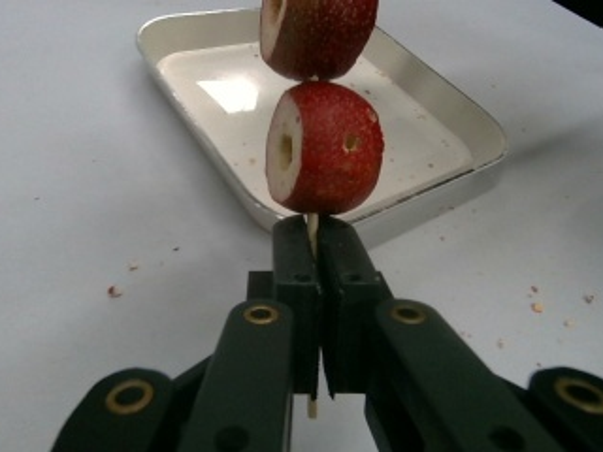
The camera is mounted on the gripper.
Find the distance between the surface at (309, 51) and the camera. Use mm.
Maybe 82 millimeters.
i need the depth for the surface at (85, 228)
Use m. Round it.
0.14 meters from the camera.
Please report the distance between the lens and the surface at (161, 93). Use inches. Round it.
I'd say 8 inches.
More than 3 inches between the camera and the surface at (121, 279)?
yes
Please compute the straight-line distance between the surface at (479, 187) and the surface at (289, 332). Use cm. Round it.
The distance is about 18 centimeters.
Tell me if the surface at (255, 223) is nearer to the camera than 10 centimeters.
no
